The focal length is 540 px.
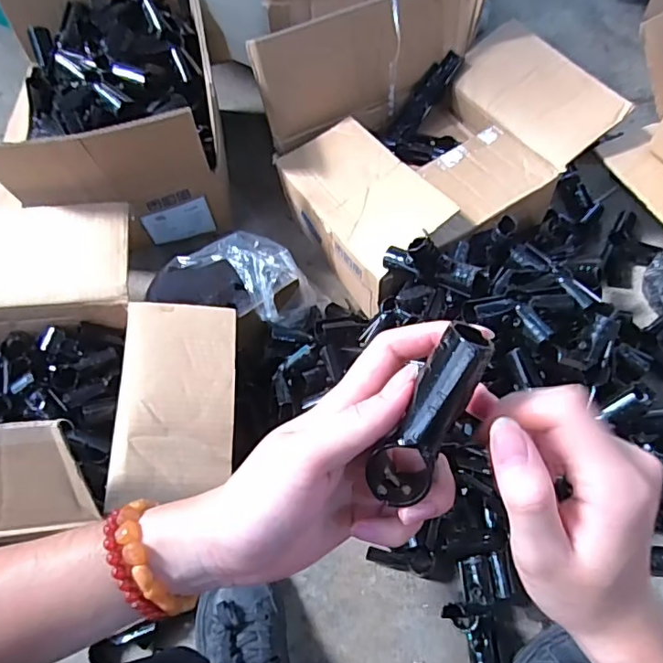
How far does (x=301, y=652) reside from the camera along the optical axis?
0.610m

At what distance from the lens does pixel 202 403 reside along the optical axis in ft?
2.101

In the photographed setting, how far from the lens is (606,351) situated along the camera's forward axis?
60.5cm

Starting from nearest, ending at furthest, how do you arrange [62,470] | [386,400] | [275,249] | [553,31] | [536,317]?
1. [386,400]
2. [62,470]
3. [536,317]
4. [275,249]
5. [553,31]

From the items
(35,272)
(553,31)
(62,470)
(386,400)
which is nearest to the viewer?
(386,400)

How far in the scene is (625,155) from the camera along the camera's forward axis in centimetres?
78.4

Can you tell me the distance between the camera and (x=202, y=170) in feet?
2.589

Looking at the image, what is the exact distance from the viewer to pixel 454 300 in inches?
25.72

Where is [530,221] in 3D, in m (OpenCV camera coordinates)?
(0.298, -0.162, 0.811)

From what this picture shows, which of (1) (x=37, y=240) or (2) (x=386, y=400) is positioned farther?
(1) (x=37, y=240)

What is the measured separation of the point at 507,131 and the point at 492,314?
0.373 m

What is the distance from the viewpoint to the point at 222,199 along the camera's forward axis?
87.7cm

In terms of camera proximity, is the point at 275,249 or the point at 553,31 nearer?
the point at 275,249

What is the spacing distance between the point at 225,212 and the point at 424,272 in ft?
1.292

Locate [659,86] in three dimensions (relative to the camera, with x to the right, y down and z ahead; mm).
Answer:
(489, -363, 815)

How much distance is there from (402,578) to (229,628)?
0.212 metres

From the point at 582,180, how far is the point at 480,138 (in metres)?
0.238

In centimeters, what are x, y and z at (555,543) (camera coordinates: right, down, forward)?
(9.1, 8.6, 21.4)

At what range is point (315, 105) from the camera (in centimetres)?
83.0

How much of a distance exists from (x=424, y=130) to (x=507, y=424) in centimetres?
79.3

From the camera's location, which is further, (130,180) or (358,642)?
(130,180)

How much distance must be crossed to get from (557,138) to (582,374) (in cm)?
37.6

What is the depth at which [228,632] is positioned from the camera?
567 millimetres
